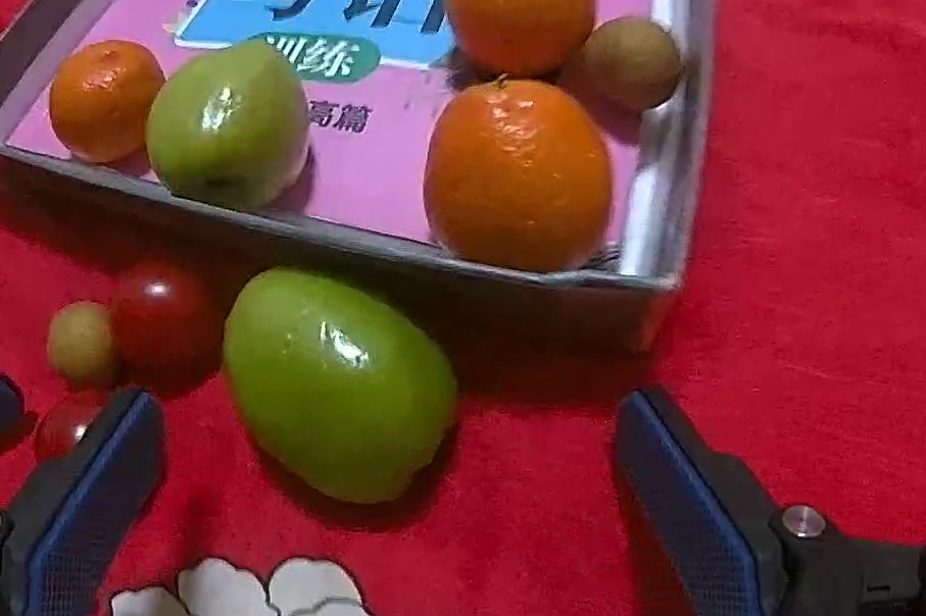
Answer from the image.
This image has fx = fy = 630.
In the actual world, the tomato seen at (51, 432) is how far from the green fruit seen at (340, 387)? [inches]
3.1 inches.

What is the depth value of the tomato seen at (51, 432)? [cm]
12.9 centimetres.

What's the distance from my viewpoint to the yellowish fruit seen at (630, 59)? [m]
0.146 metres.

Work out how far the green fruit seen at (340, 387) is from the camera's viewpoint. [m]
0.113 metres.

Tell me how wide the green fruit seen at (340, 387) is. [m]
0.051 metres.

